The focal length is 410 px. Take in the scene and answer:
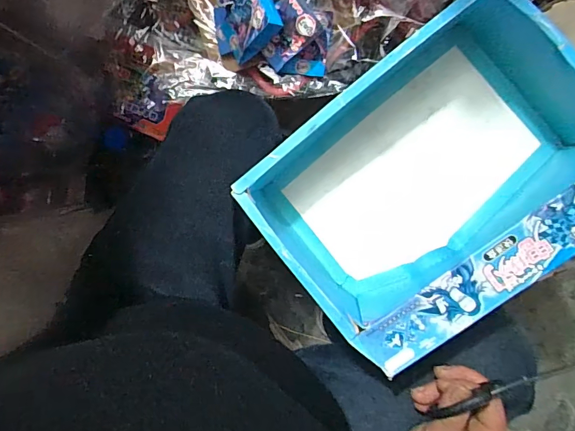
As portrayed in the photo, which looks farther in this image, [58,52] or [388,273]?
[58,52]

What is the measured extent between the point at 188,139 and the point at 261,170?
17.5cm

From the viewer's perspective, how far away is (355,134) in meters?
0.419

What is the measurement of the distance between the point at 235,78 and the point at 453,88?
0.273 m

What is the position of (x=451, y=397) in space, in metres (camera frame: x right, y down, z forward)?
(0.126, 0.141, 0.340)

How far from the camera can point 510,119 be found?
40.1cm

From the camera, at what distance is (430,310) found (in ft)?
1.145

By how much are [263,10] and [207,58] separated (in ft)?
0.371

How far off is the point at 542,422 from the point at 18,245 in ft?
4.013

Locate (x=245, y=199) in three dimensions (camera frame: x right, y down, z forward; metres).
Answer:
(-0.038, -0.014, 0.347)

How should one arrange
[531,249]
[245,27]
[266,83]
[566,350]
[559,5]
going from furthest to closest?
[566,350], [266,83], [245,27], [559,5], [531,249]

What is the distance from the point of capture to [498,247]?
1.108 ft

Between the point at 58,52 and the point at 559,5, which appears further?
the point at 58,52

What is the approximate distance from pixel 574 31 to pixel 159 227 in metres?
0.480

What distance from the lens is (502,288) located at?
1.123ft

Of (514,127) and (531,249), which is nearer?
(531,249)

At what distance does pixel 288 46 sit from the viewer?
0.497m

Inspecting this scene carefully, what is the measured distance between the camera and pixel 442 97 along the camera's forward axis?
0.404 metres

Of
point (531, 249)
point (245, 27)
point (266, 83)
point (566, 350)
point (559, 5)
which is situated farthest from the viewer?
point (566, 350)

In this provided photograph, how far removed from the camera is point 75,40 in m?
0.554

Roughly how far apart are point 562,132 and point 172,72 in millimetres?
437

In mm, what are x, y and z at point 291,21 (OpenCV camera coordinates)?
(2, -236, 482)

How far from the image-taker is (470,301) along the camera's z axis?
344 mm
